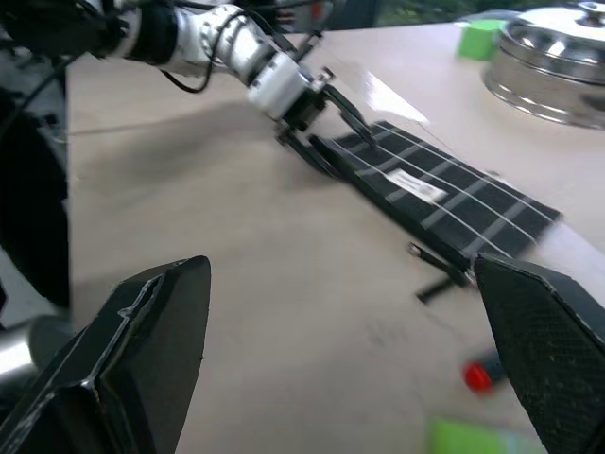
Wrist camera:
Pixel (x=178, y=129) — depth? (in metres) 0.400
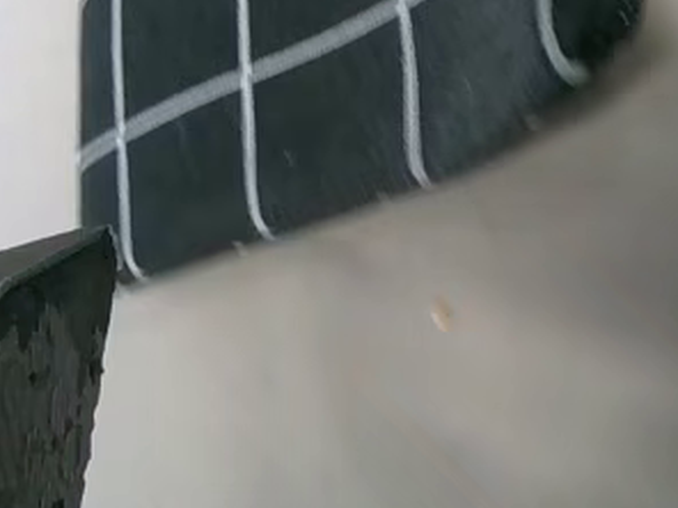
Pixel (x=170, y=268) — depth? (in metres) 0.164
